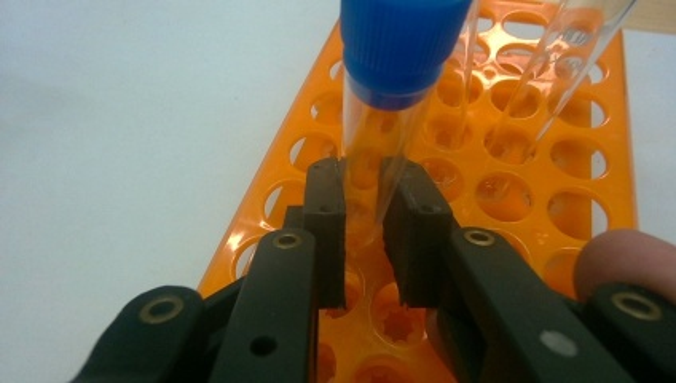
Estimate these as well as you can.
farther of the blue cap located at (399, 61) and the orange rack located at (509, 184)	the orange rack
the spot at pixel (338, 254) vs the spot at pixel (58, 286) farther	the spot at pixel (58, 286)
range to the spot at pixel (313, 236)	75 mm
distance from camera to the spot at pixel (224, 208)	177 mm
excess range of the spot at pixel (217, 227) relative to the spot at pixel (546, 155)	52 mm
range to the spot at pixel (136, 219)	179 mm
